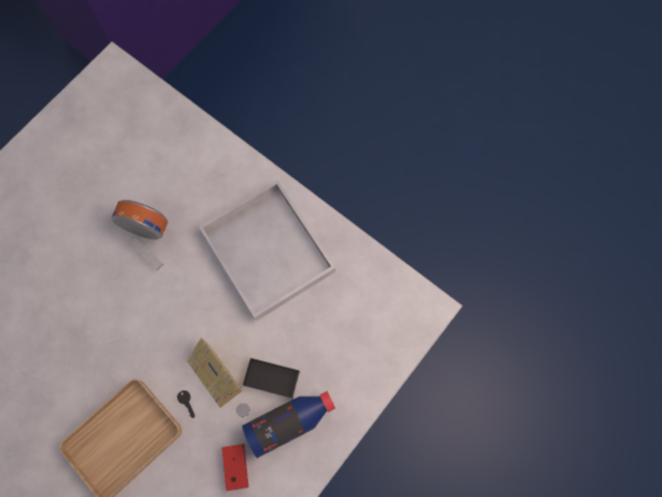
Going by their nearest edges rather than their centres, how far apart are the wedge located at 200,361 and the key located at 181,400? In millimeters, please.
25 mm.
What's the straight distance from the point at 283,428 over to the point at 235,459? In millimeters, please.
96 mm.
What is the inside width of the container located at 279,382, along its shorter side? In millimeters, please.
40 mm.
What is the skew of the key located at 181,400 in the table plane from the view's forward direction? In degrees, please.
27°.
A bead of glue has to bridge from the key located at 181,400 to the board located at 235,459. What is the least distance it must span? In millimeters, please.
64 mm.
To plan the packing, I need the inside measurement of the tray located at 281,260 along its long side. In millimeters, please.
169 mm.
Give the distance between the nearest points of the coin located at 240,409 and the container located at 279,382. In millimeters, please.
25 mm.
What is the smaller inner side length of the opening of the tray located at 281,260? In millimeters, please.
142 mm.
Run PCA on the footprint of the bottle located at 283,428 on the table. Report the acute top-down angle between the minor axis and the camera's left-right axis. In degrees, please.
64°.
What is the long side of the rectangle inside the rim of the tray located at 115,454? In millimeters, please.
148 mm.
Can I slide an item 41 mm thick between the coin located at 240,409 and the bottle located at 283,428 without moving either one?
No.
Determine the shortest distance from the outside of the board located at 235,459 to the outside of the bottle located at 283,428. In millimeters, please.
11 mm.
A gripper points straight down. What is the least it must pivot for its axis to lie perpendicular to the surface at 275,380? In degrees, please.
0°.
